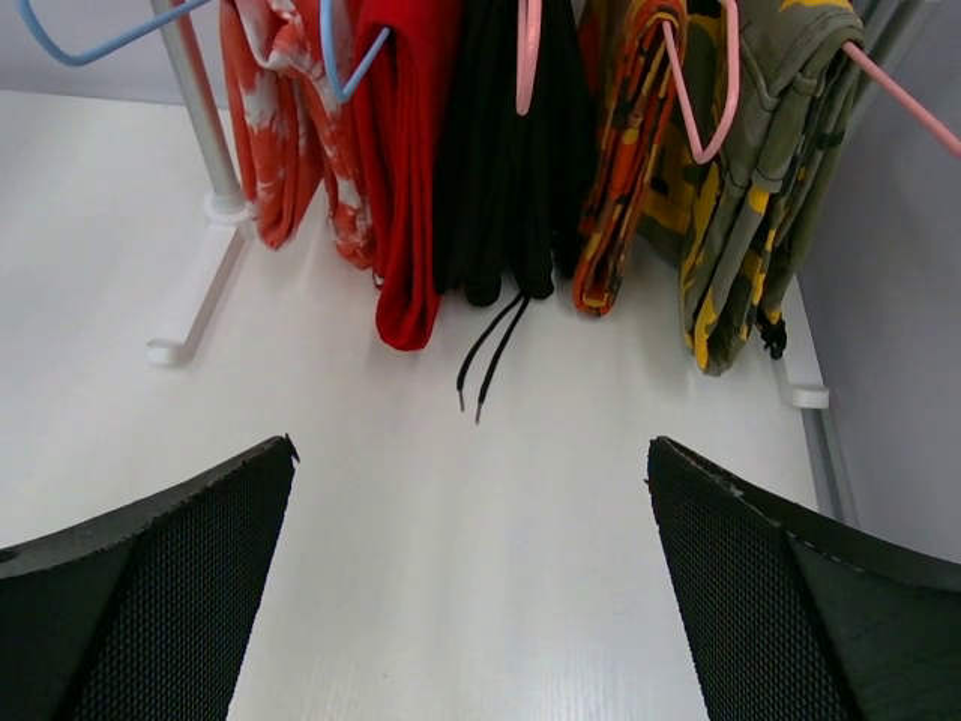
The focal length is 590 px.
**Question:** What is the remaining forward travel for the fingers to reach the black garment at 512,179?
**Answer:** about 27.7 cm

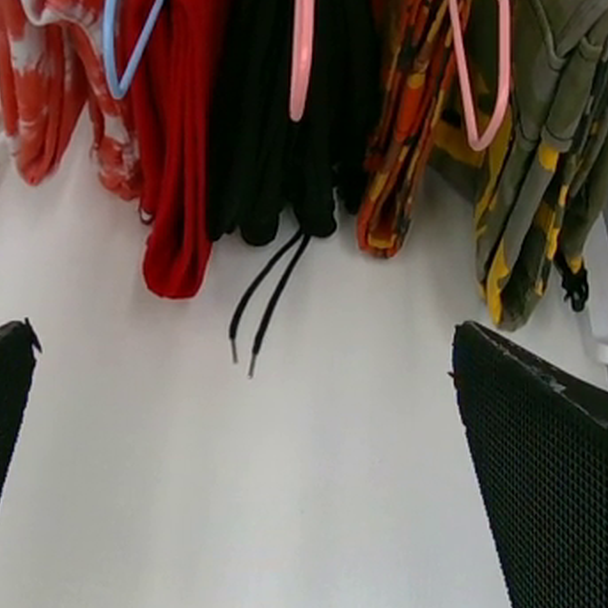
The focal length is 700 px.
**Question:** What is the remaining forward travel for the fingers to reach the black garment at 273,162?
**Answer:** about 26.5 cm

